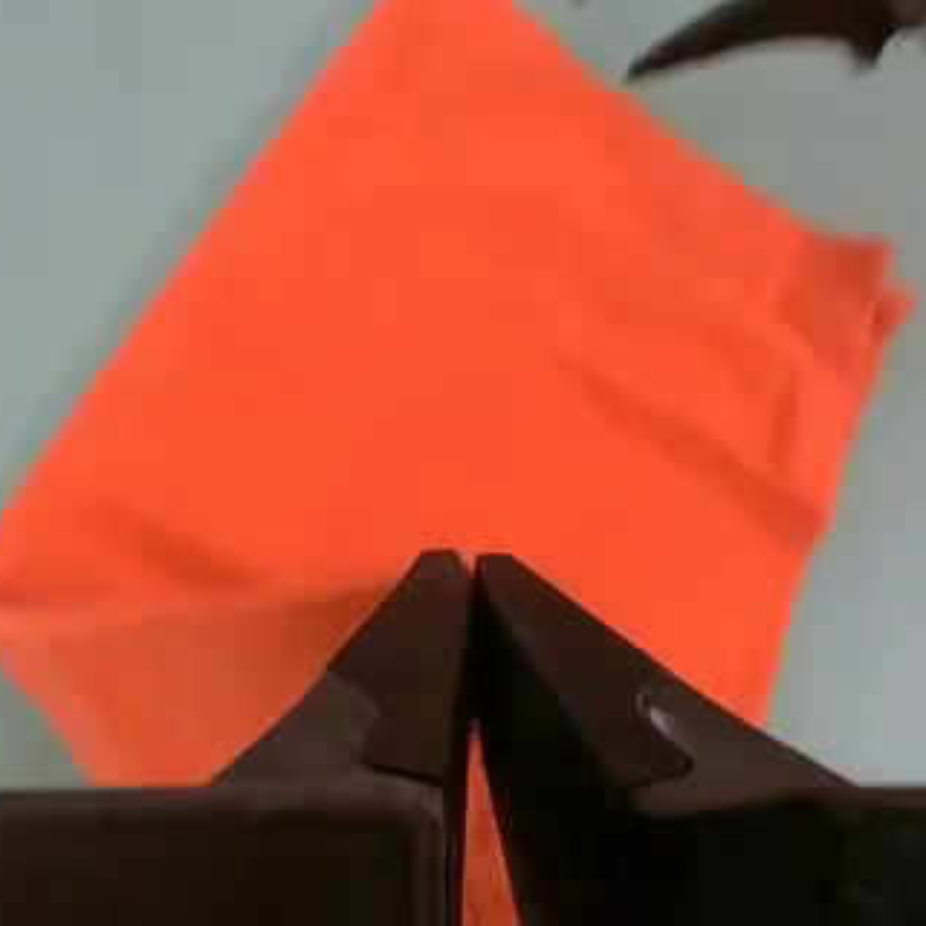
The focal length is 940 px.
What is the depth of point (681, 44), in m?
0.306
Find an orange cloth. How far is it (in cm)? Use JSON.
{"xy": [499, 342], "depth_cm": 33.7}
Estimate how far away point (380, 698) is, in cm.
7.0
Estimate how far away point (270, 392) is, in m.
0.304
